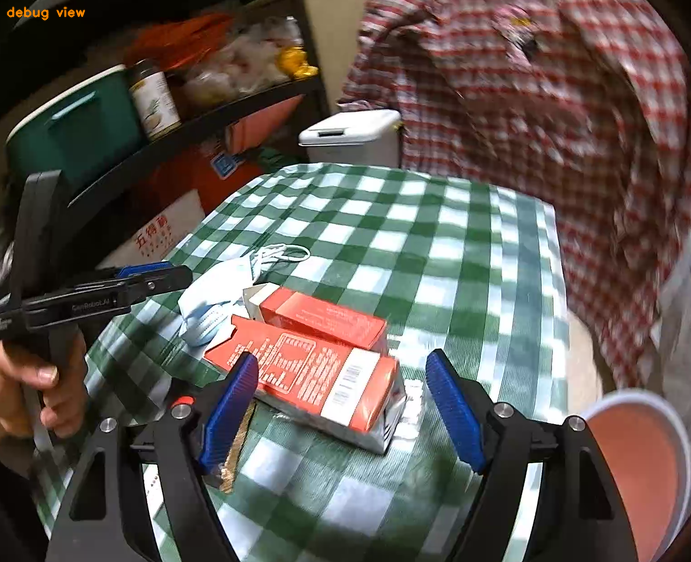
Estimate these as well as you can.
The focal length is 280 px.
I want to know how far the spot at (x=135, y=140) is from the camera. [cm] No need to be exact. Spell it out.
thirty-two centimetres
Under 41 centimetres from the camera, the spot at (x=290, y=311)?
yep
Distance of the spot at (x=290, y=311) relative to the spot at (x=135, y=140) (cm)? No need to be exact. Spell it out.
forty-two centimetres
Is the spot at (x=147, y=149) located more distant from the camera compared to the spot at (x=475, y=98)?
nope
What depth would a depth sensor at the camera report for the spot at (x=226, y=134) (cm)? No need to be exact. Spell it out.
forty-eight centimetres
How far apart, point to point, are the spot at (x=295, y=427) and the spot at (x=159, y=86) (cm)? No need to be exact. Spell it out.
fifty-one centimetres
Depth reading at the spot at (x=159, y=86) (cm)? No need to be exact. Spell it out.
twenty-nine centimetres
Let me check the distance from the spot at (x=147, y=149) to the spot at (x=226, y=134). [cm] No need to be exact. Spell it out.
twenty-one centimetres
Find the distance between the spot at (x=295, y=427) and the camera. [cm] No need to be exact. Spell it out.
sixteen centimetres
